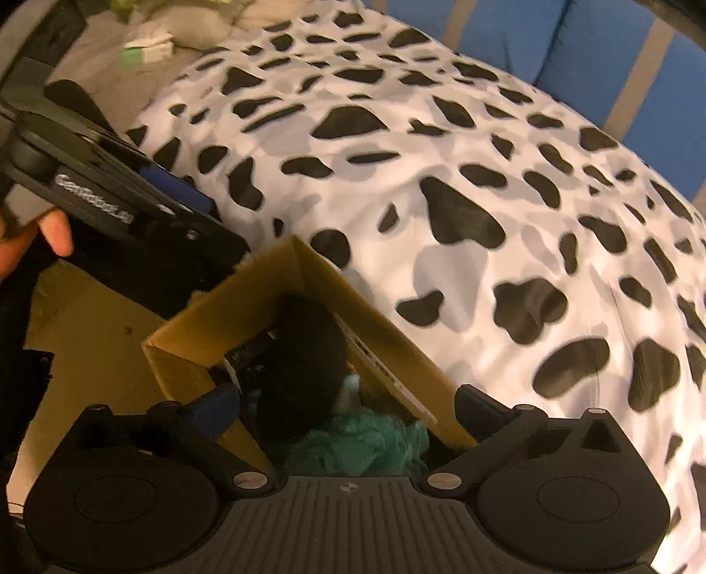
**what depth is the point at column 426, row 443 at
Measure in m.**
0.262 m.

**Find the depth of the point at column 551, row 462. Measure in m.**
0.057 m.

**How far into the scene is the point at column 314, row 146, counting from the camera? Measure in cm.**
36.2 cm.

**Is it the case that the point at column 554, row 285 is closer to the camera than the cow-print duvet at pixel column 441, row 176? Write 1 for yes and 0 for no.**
1

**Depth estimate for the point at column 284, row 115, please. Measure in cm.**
38.3 cm.

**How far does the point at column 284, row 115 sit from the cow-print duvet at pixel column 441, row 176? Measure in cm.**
22.3 cm.

